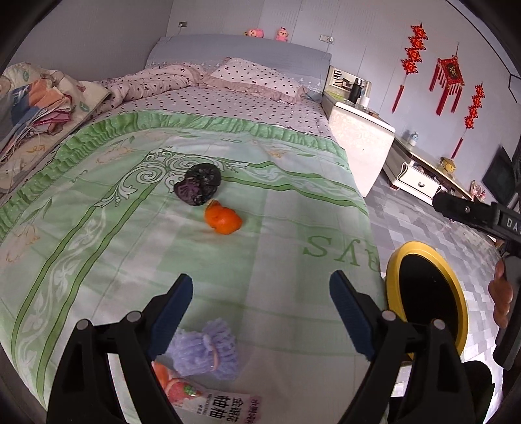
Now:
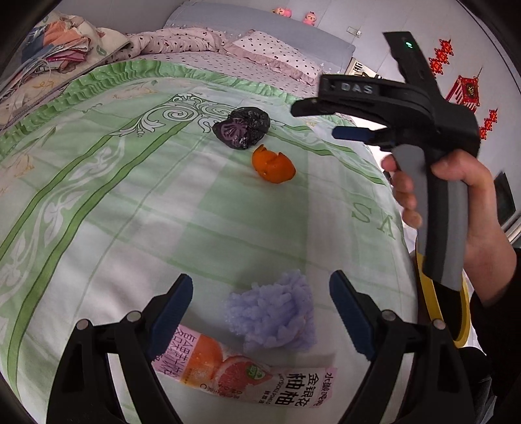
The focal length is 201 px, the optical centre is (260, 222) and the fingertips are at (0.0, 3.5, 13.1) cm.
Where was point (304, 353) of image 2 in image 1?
[233, 381]
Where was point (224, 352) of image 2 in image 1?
[170, 374]
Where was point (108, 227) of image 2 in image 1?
[98, 288]
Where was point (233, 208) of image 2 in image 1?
[185, 265]
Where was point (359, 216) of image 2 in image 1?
[312, 251]
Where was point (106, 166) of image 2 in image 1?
[93, 237]
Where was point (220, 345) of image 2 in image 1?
[167, 369]
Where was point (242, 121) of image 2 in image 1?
[194, 180]
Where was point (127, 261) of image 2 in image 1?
[111, 312]
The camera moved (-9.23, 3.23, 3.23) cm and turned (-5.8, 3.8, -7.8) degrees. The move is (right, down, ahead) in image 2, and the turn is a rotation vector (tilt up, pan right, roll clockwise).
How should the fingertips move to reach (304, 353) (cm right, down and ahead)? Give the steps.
In image 1: (233, 381)
Lens distortion: too large to triangulate
Estimated depth ≈ 13.8 cm
Right of the camera ≈ 3.6 cm
Down from the camera ≈ 10.9 cm
Offset = (right, down, depth) - fingertips = (3.6, 10.9, 13.8) - (0.0, 3.5, 13.1) = (3.6, 7.4, 0.7) cm
Between the fingers? no
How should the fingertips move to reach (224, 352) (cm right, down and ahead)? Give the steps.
In image 1: (170, 374)
Lens distortion: too large to triangulate
Estimated depth ≈ 11.4 cm
Right of the camera ≈ -2.4 cm
Down from the camera ≈ 8.8 cm
Offset = (right, down, depth) - fingertips = (-2.4, 8.8, 11.4) - (0.0, 3.5, 13.1) = (-2.4, 5.3, -1.7) cm
Between the fingers? no
